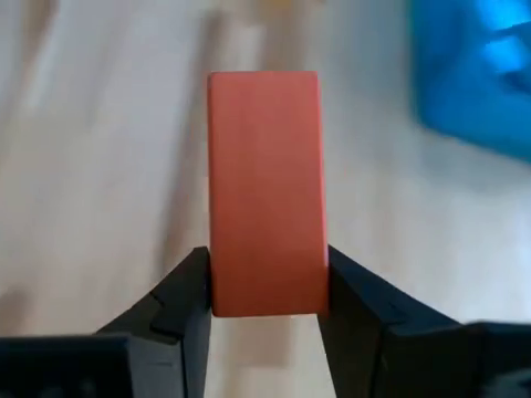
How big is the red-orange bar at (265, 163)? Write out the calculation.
Actual size ~ 6.2 cm
Edge pixels: (262, 72), (271, 314)
Apparent size = sqrt((271 - 262)**2 + (314 - 72)**2) = 242 px
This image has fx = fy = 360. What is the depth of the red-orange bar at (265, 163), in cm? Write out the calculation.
Distance from the camera = focal length * actual size / apparent size = 360 * 6.2 / 242 = 9.2 cm
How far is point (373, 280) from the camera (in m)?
0.081
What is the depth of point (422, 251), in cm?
25.9
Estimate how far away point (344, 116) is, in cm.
26.7
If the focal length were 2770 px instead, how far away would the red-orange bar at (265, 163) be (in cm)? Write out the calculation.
Distance from the camera = focal length * actual size / apparent size = 2770 * 6.2 / 242 = 71.0 cm
